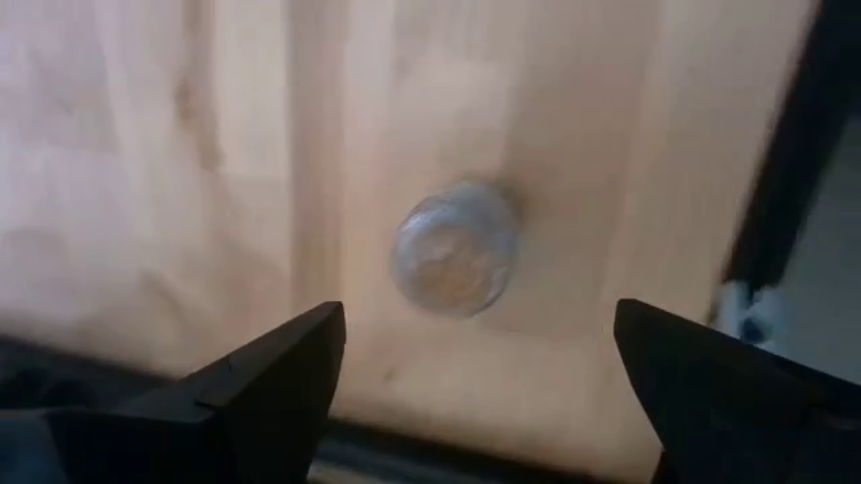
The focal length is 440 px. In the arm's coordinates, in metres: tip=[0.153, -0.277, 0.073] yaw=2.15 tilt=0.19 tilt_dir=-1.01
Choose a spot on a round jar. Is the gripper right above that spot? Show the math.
Round jar: at (456, 252)
Going straight down, the gripper lands at: (482, 285)
Offset right in the picture: about -0.008 m
Offset up in the picture: about 0.010 m
Picture right, in the arm's axes = (cos(yaw), sin(yaw)) = (cos(2.15), sin(2.15)) = (-0.547, 0.837)
Picture up, in the arm's axes = (-sin(yaw), cos(yaw)) = (-0.837, -0.547)
Move = offset right * picture right + offset up * picture up = -0.008 * (-0.547, 0.837) + 0.010 * (-0.837, -0.547) = (-0.004, -0.012) m
Target = tip + move = (0.153, -0.277) + (-0.004, -0.012) = (0.149, -0.289) m
Length of the move = sqrt((-0.004)^2 + (-0.012)^2) = 0.013 m
Lined up (within 0.02 m)? 0.013 < 0.02, so yes
